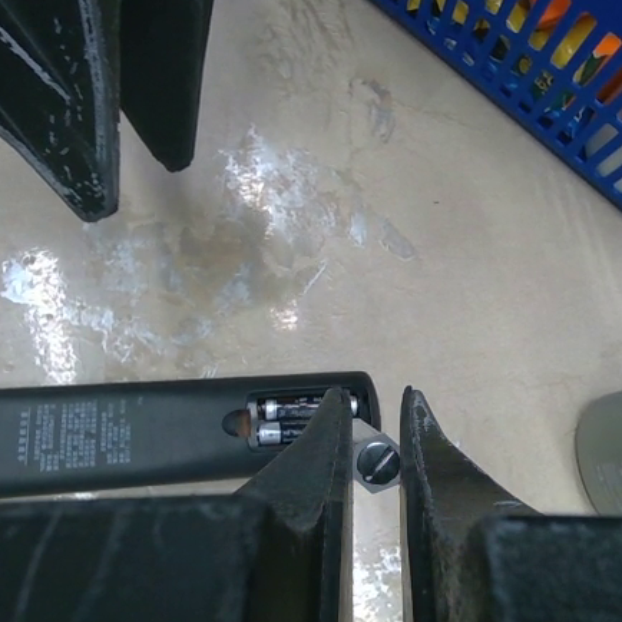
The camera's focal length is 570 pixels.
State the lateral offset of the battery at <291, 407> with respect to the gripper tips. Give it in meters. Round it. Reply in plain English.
It comes to 0.04m to the left.
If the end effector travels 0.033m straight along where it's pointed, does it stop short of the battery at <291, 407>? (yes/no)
yes
